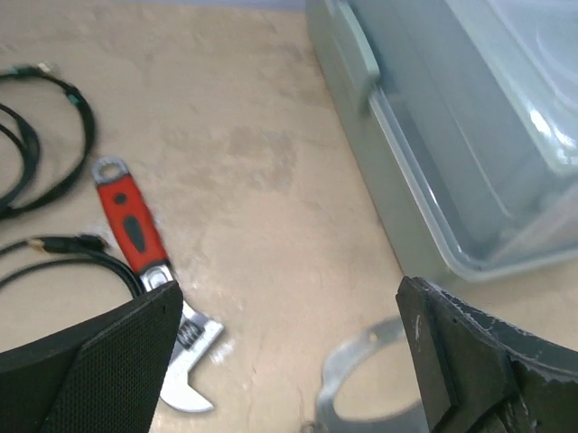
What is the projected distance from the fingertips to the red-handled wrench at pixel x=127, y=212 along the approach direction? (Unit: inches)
Estimated 6.3in.
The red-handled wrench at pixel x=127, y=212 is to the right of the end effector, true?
No
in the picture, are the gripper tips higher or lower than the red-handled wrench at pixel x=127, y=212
The gripper tips are lower in the picture.
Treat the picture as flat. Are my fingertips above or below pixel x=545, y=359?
In the picture, the fingertips are above pixel x=545, y=359.
